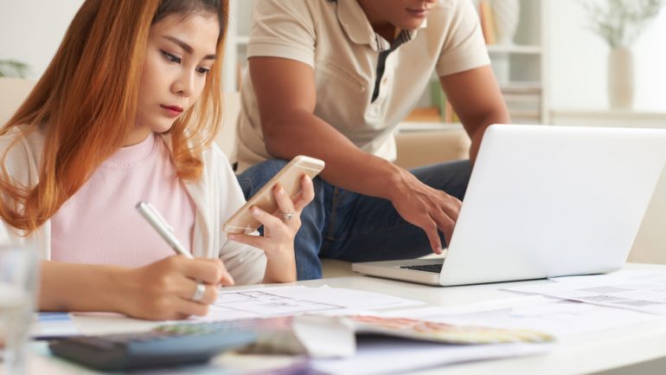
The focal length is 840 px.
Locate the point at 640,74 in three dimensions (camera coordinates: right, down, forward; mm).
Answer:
(1437, -529, 3924)

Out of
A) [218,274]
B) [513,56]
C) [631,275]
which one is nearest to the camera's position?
[218,274]

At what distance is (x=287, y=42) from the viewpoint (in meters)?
1.72

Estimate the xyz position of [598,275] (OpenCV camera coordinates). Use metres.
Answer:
(0.41, 0.14, 1.29)

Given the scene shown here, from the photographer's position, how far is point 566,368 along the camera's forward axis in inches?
26.1

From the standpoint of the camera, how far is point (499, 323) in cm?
81

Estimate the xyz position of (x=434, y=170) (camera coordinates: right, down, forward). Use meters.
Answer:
(0.22, -0.04, 1.83)

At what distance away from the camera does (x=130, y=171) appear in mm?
1340

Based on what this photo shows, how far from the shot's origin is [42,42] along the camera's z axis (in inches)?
134

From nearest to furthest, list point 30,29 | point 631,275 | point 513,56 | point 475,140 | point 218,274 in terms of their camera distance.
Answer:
point 218,274 → point 631,275 → point 475,140 → point 30,29 → point 513,56

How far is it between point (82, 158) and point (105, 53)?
0.16m

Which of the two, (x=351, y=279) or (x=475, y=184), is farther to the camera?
(x=351, y=279)

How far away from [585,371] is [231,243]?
825 millimetres

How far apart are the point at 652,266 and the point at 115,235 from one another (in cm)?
89

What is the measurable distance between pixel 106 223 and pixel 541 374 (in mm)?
828

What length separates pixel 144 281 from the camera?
0.82 metres

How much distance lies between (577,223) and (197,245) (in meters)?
0.58

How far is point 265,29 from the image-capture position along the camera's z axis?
68.6 inches

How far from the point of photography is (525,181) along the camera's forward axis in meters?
1.09

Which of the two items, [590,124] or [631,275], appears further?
[590,124]

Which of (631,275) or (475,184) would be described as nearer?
(475,184)

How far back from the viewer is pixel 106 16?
4.09ft

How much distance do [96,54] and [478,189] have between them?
0.60 meters
